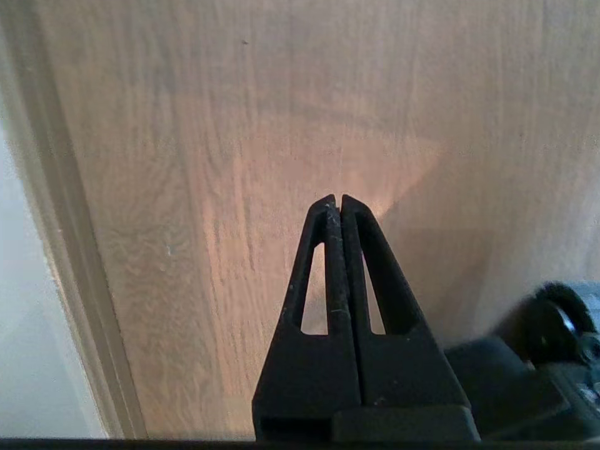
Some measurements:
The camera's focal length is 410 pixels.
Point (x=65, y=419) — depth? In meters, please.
0.474 meters, roughly.

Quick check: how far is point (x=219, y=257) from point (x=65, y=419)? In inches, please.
Around 10.2 inches.

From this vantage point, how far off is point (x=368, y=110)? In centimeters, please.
About 44.1 centimeters from the camera.

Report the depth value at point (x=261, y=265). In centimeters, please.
I'd say 52.7 centimeters.

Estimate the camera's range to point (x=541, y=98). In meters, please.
Somewhere near 0.436 meters.

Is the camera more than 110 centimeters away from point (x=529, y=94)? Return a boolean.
false

